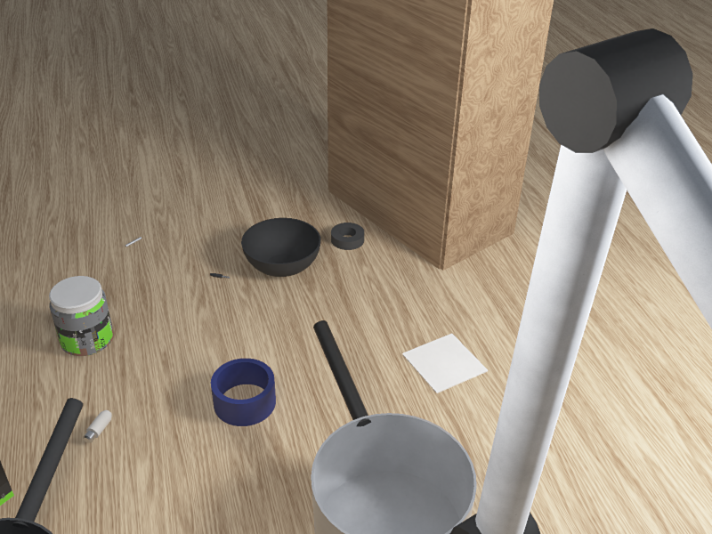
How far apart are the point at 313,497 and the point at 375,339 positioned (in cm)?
41.2

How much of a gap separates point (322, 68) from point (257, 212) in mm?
695

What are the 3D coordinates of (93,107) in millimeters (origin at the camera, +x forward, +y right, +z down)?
(1969, -638, -389)

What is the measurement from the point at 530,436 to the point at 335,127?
3.180 feet

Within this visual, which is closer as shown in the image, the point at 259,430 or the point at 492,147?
the point at 259,430

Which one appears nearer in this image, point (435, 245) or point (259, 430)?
point (259, 430)

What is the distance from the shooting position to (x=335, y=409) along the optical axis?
1.213m

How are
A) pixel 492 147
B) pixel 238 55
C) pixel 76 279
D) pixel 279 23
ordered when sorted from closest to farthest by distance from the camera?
1. pixel 76 279
2. pixel 492 147
3. pixel 238 55
4. pixel 279 23

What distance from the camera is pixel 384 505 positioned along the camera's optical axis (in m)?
1.077

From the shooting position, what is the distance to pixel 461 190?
4.584ft

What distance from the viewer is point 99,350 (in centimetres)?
129.2

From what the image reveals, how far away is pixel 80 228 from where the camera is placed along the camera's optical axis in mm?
1570

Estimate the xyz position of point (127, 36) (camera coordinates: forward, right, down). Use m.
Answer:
(2.314, -0.653, -0.658)

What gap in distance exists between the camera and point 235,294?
55.97 inches

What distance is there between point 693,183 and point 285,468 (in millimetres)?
773

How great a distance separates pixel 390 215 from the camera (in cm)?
154.6

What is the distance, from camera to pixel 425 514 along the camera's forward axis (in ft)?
3.498
